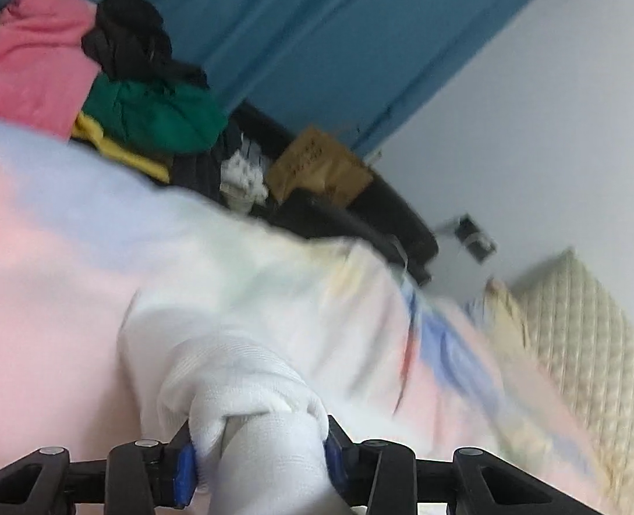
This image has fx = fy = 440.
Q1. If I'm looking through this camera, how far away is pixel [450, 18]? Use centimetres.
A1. 163.4cm

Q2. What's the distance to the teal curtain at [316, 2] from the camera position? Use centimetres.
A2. 139.4cm

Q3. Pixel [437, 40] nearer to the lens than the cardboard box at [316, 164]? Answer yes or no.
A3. no

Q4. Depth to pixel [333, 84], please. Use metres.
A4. 1.668m

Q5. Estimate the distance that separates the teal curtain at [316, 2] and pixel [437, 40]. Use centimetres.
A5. 59.8cm

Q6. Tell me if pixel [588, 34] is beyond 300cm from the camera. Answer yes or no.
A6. no

